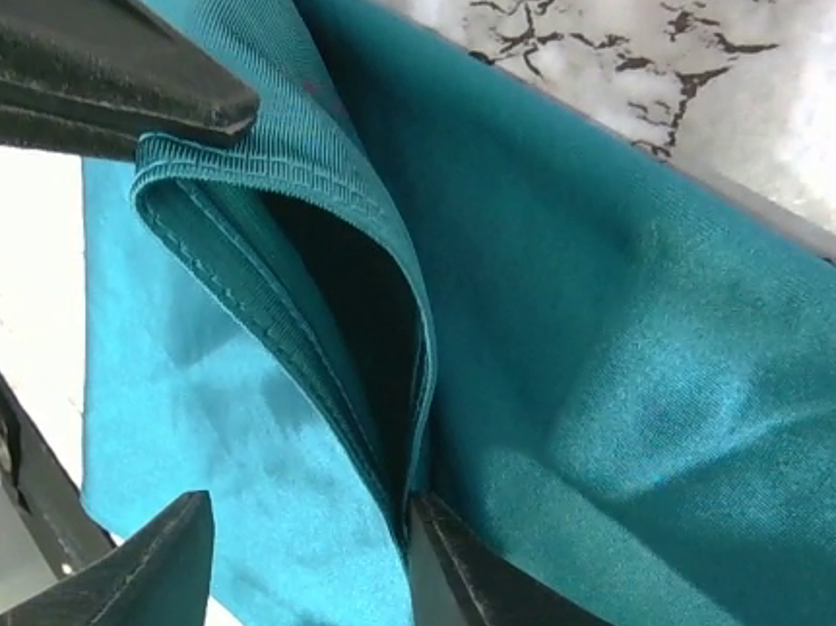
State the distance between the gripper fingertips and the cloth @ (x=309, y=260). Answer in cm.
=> The gap is 4.9 centimetres.
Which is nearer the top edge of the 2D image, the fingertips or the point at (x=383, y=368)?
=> The point at (x=383, y=368) is nearer the top of the 2D image than the fingertips.
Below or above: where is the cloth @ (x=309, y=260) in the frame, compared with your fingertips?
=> The cloth @ (x=309, y=260) appears above the fingertips in the frame.
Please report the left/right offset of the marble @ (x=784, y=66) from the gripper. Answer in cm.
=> That's 6.8 centimetres right.
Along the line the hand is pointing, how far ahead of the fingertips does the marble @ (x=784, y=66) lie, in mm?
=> The marble @ (x=784, y=66): 22 millimetres.
